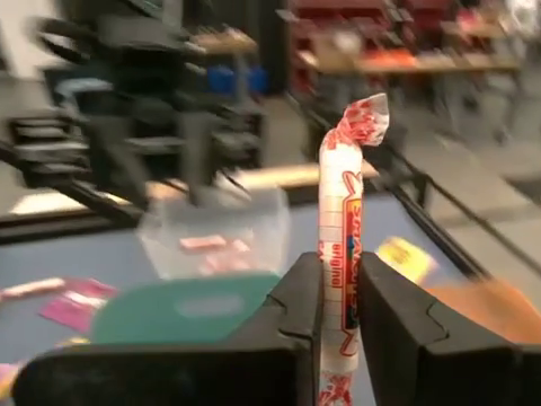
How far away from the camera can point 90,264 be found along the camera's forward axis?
572mm

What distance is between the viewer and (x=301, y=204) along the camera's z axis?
0.69 metres

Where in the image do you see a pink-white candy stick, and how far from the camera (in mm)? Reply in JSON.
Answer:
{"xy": [343, 193], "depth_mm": 101}

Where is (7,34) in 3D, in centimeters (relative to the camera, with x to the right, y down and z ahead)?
(-290.5, -187.4, 437.1)

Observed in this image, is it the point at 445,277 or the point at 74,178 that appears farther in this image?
the point at 445,277

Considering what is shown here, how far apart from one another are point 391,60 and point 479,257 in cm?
180.4

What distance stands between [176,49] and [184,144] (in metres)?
0.07

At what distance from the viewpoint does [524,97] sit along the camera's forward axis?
320.6 centimetres

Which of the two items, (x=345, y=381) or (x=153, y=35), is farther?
(x=153, y=35)

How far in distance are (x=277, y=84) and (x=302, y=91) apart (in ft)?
0.98

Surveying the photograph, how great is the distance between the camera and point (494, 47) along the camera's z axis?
127.30 inches

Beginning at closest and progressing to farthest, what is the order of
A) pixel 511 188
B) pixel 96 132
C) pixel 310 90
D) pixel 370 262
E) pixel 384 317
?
pixel 384 317
pixel 370 262
pixel 96 132
pixel 511 188
pixel 310 90

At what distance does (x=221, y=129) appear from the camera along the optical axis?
0.29m

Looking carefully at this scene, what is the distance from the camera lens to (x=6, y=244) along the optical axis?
2.087ft

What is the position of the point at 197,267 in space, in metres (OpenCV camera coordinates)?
(-0.097, 0.088, 0.507)

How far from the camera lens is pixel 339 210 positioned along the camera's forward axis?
101mm

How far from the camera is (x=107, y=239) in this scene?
631mm

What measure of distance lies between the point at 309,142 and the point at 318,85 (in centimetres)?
131.7
